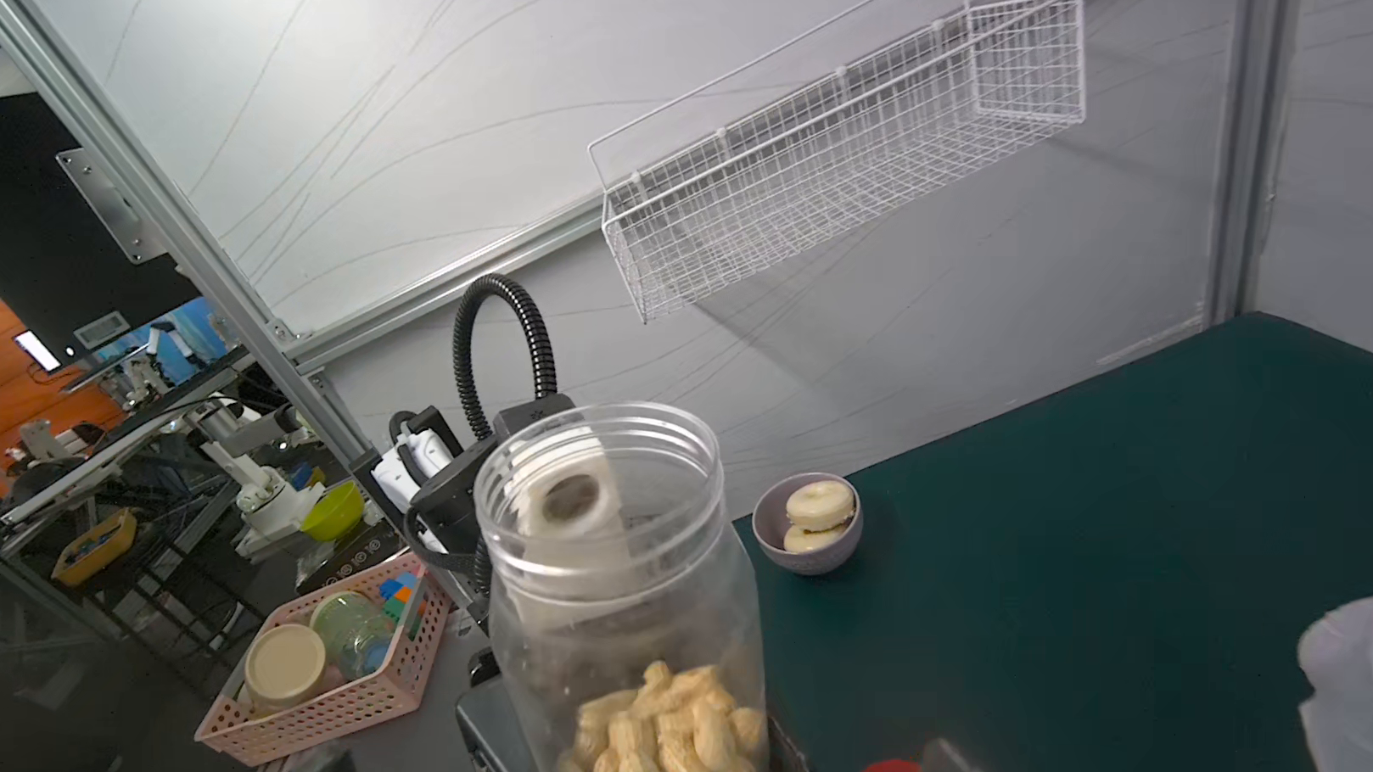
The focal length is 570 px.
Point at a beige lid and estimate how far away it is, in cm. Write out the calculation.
Pixel: (285, 659)
Endpoints: (244, 665), (324, 665)
Span in the image = 324 - 244 = 80 px
Actual span ≈ 9.2 cm
Depth = focal length · actual span / span in the image = 570 · 9.2 / 80 = 65.5 cm
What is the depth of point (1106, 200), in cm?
62.2
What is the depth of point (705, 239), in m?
0.612
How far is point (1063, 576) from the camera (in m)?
0.521
